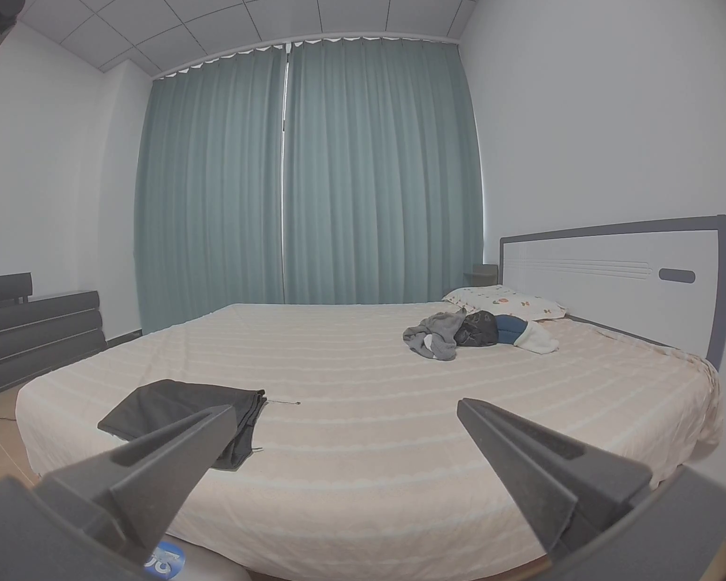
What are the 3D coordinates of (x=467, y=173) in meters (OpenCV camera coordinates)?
(0.902, -0.981, 1.887)

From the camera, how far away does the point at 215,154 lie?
1.760 m

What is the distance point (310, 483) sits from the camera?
282mm

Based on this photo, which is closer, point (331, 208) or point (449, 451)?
point (449, 451)

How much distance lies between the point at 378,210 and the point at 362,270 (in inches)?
19.41

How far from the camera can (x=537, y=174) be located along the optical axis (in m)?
1.238

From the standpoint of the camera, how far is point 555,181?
1.096 m

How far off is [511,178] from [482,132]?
597mm

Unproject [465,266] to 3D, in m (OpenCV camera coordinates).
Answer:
(0.871, -0.202, 2.012)

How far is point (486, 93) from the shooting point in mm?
1539

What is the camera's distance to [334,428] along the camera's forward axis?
1.341 feet

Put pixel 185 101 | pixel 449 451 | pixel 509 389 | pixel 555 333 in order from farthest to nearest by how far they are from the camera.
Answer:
pixel 185 101
pixel 555 333
pixel 509 389
pixel 449 451

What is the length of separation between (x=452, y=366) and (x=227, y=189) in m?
2.109

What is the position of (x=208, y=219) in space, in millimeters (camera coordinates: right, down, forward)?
(-1334, -617, 1831)

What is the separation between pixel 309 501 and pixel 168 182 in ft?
8.711

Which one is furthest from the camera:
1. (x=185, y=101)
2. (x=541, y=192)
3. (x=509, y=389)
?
(x=185, y=101)

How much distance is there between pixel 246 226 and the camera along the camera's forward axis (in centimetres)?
185.7

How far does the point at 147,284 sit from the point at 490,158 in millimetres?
3305

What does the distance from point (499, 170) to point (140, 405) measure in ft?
7.438

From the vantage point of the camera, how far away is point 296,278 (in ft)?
6.349

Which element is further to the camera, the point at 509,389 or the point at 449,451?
the point at 509,389

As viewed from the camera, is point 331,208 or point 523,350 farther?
point 331,208

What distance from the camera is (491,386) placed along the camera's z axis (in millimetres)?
535
